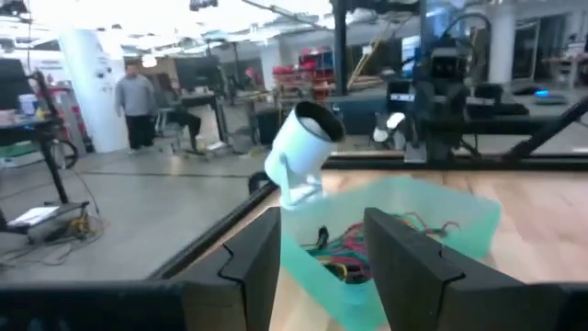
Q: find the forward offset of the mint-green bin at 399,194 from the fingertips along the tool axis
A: 13.7 inches
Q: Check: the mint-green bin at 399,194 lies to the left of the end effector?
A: no
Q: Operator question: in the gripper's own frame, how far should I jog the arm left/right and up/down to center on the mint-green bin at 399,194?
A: right 6.2 inches, down 5.9 inches
